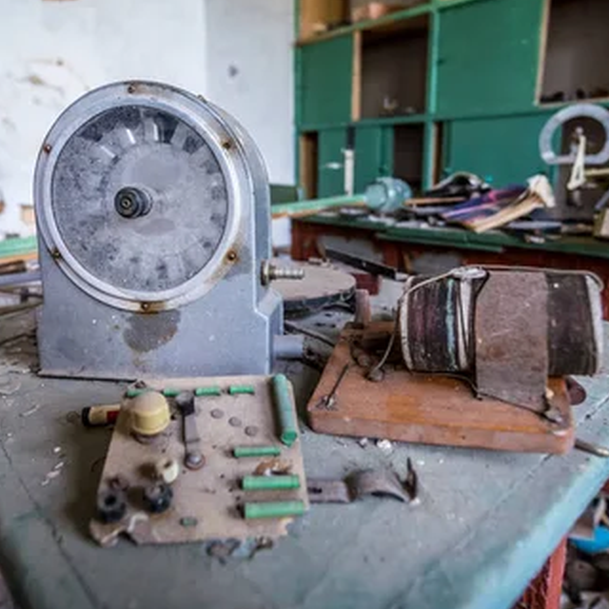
**Question:** What's the distance from my viewpoint to the metal housing of machine, in cm? Say it as you would aloud.
**Answer:** fifty-four centimetres

**Question:** Could you work out the distance between the green table top at pixel (550, 244) and the metal housing of machine at pixel (153, 238), in cm? Say it as you would aloud.
**Answer:** eighty-two centimetres

**Question:** Tell which is farther away: the green table top at pixel (550, 244) or the wooden plank at pixel (429, 410).
**Answer:** the green table top

**Question:** How far off is the round metal dial from whoever took this picture, in cm? Say it as you would aloud.
**Answer:** fifty-three centimetres

**Question:** How much farther from the camera is pixel (117, 269) than pixel (111, 505), in cm? Say it as you would aloud.
**Answer:** sixteen centimetres

**Question:** How far is pixel (216, 141) from me, looking through this camera, in cm? Say it as you would aloud.
**Answer:** fifty-three centimetres

**Question:** Tell me the distance from the camera to pixel (349, 431). Measure in cm. Say it as you would aloud.
**Answer:** forty-seven centimetres

